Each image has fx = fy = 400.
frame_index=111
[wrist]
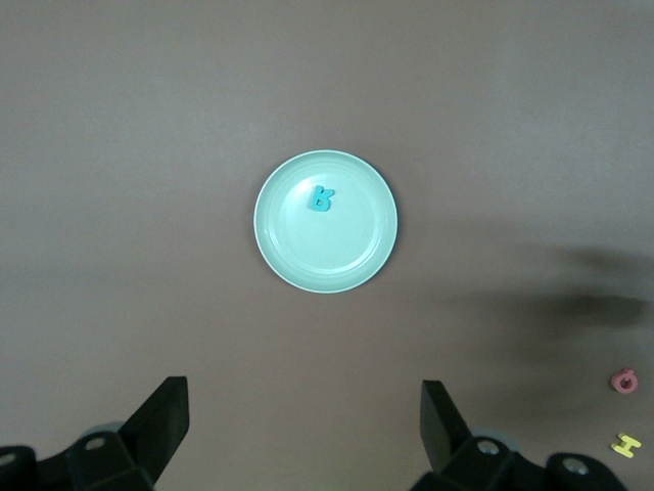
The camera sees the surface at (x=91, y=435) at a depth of 106 millimeters.
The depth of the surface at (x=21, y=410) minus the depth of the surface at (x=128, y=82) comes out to 97 millimeters.
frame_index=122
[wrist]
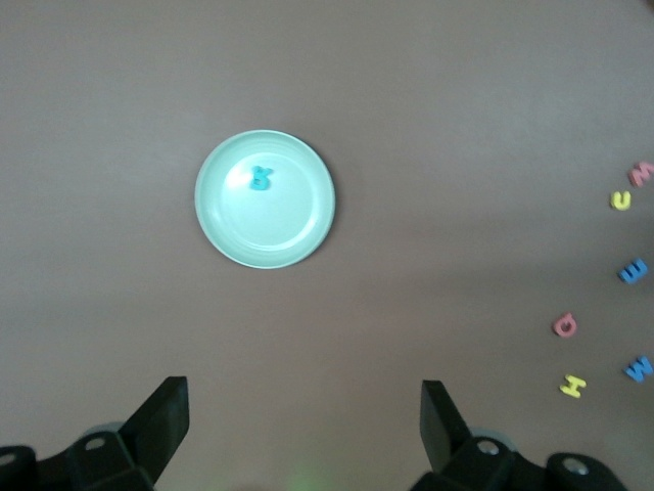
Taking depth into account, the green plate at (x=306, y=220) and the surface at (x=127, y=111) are 306 millimeters apart.
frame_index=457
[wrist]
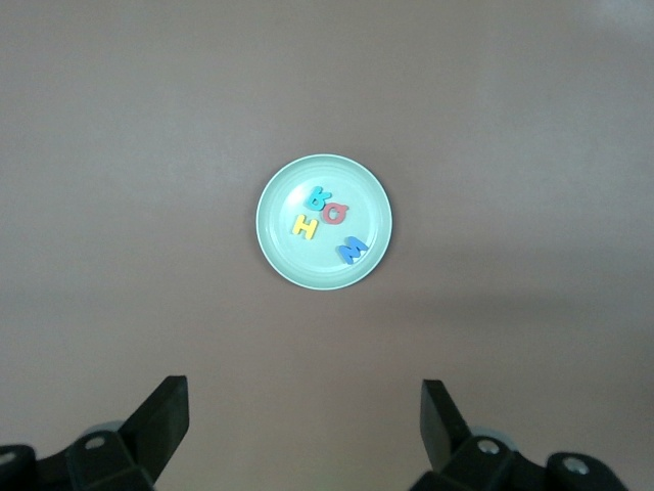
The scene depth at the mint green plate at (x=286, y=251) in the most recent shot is 605 millimeters.
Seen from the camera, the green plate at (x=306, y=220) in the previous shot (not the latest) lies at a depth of 593 millimeters.
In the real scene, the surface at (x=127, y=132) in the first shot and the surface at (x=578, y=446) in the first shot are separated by 839 millimeters, point to point.
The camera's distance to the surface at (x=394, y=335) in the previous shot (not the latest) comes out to 636 millimeters.
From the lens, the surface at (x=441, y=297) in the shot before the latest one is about 626 millimeters away.
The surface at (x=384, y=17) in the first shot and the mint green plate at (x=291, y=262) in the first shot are 357 millimeters apart.
